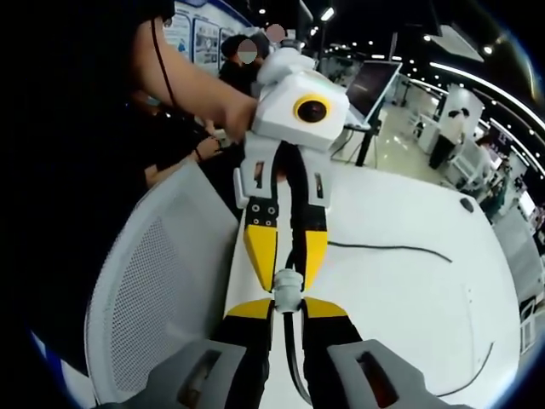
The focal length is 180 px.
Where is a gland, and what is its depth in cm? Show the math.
Pixel: (289, 292)
Endpoints: (273, 290), (301, 290)
Size in pixels = 301 - 273 = 28 px
True size ≈ 1.9 cm
Depth = focal length * true size / size in pixels = 180 * 1.9 / 28 = 12.2 cm
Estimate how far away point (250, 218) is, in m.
0.13
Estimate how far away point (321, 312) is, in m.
0.09
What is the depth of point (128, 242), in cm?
16.6
